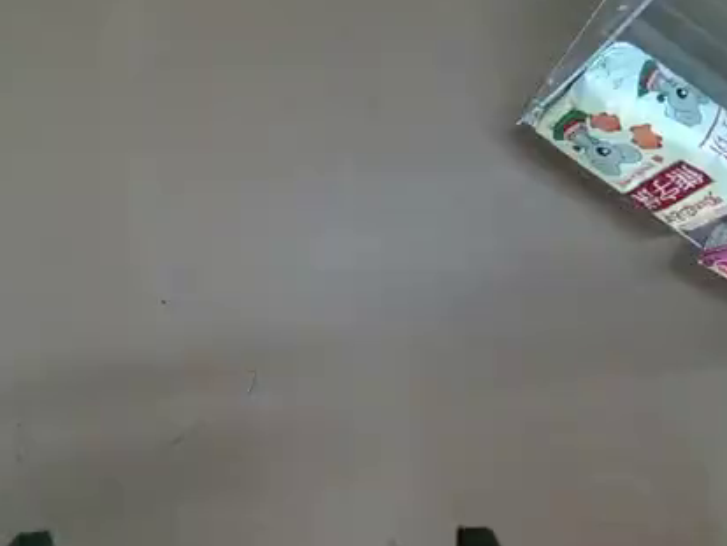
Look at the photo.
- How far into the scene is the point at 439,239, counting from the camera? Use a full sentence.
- In camera coordinates, the point at 439,239 has a depth of 56.9 centimetres.
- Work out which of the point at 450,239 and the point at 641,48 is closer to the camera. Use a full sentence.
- Comparing how far the point at 450,239 and the point at 641,48 are from the camera, the nearer is the point at 641,48.
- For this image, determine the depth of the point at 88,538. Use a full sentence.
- In camera coordinates, the point at 88,538 has a depth of 53.6 centimetres.
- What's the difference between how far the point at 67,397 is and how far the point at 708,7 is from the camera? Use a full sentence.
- Along the optical axis, the point at 67,397 is offset behind the point at 708,7 by 7.4 centimetres.
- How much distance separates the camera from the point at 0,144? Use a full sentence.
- The depth of the point at 0,144 is 53.6 centimetres.
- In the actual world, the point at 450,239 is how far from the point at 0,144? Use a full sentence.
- The 3D distance between the point at 450,239 and the point at 0,144 comes to 37.9 centimetres.
